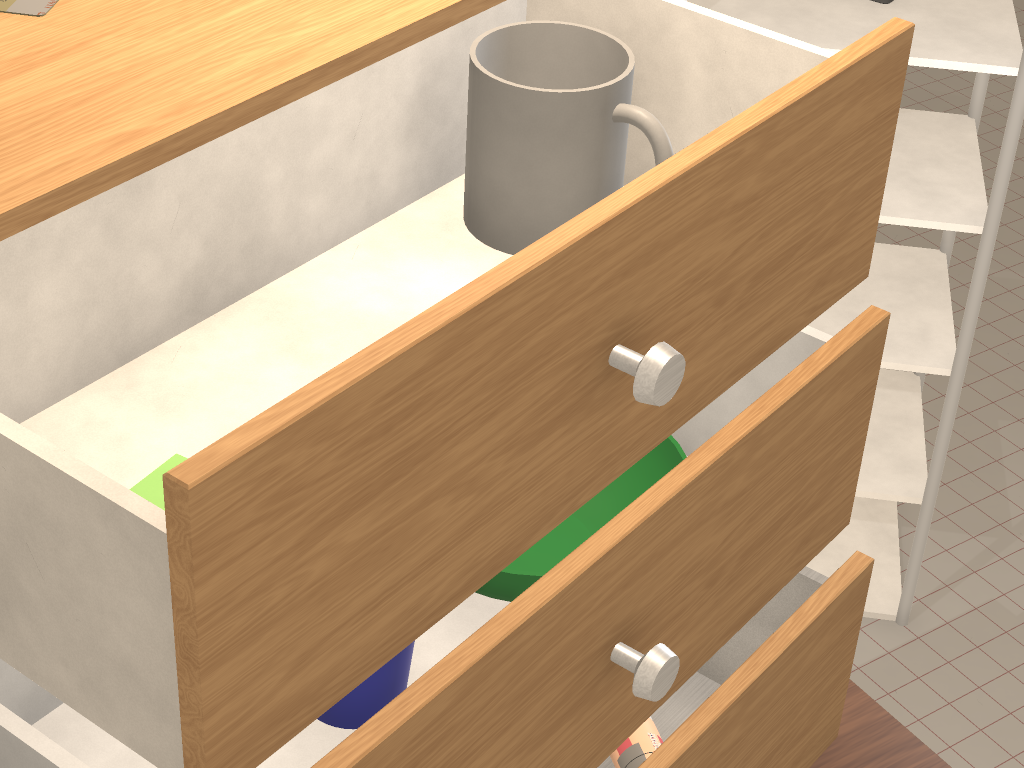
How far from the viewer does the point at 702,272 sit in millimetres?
840

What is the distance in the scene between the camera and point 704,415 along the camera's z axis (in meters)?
1.114

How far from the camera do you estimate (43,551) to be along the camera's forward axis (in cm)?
68.0

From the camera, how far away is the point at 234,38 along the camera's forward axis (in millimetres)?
840

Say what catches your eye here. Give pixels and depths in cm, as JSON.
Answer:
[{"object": "mug", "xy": [547, 132], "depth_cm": 96.1}]

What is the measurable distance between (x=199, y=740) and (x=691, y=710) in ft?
1.890

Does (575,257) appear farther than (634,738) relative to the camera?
No

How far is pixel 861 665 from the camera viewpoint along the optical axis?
2492 millimetres

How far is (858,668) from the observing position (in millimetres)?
2487

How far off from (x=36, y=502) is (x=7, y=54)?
0.797ft

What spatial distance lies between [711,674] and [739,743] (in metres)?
0.184

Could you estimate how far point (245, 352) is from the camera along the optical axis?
0.919 meters

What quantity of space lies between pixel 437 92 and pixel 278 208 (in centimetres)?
12.7

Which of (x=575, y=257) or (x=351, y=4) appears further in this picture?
(x=351, y=4)

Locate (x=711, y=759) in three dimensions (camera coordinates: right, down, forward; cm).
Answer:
(10.7, 20.0, 99.9)

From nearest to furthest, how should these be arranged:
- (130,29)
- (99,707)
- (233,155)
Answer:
(99,707) < (130,29) < (233,155)

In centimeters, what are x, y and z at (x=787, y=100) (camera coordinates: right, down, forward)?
(12.4, -12.8, 84.6)

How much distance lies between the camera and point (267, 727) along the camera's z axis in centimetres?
69.3
